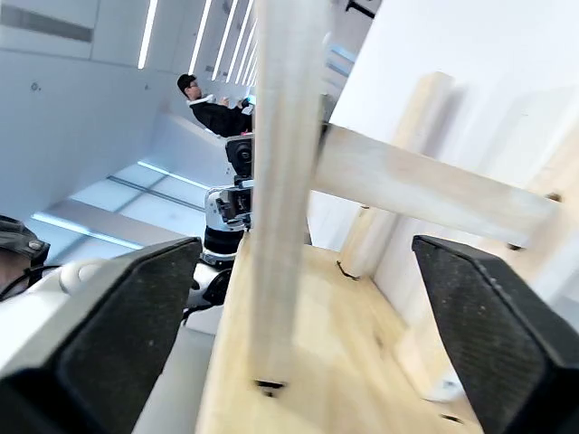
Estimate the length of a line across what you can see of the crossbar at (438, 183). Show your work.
Real size ~ 2.7 cm
Endpoints: (426, 220), (445, 163)
Size in the image = sqrt((445 - 426)**2 + (220 - 163)**2) = 60 px
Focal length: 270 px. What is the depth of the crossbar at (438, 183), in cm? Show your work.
Distance = focal length * real size / size in the image = 270 * 2.7 / 60 = 12.2 cm
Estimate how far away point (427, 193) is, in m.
0.13
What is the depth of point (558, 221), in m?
0.14
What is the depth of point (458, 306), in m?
0.07
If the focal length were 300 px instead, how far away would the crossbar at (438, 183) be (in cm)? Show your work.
Distance = focal length * real size / size in the image = 300 * 2.7 / 60 = 13.5 cm
